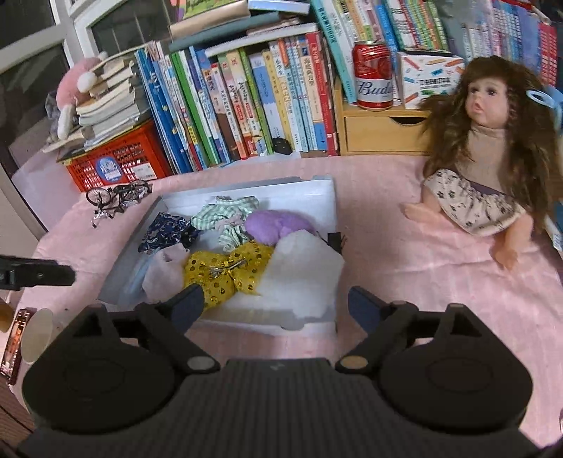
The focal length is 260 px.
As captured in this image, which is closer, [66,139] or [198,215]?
[198,215]

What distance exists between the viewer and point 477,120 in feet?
0.781

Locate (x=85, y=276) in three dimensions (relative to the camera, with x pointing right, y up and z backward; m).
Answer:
(-0.346, -0.092, -0.369)

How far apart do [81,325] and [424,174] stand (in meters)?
0.402

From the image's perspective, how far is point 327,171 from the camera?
17.09 inches

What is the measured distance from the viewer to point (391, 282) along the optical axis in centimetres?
25.9

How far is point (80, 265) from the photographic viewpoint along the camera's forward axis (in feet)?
1.297

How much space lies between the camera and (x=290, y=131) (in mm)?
504

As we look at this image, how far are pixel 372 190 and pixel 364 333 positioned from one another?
22.3cm

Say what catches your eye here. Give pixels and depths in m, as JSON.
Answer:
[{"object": "small wooden drawer", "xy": [380, 130], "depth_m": 0.414}, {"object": "long-haired doll", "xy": [489, 165], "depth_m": 0.245}, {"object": "red can", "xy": [372, 77], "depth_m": 0.344}]

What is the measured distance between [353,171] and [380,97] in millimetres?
133

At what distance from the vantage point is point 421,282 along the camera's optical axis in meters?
0.249

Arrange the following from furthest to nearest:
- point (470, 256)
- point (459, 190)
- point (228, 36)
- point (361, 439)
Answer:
point (228, 36), point (459, 190), point (470, 256), point (361, 439)

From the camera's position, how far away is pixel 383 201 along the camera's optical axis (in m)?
0.353

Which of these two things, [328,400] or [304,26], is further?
[304,26]

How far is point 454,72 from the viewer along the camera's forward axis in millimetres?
307

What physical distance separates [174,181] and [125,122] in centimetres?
17.0

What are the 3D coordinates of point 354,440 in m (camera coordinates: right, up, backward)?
(0.013, -0.038, -0.033)
